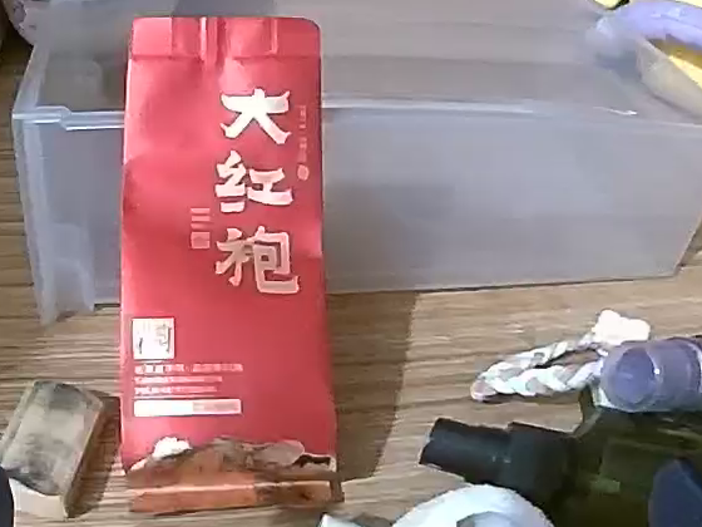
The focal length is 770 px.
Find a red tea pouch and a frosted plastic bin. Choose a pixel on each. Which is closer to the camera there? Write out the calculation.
Red tea pouch: at (231, 422), depth ≈ 18.6 cm
Frosted plastic bin: at (489, 149), depth ≈ 24.2 cm
Compare the depths: 18.6 < 24.2
Answer: red tea pouch
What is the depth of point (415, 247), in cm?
26.5
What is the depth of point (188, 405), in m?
0.186
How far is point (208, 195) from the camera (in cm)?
20.4
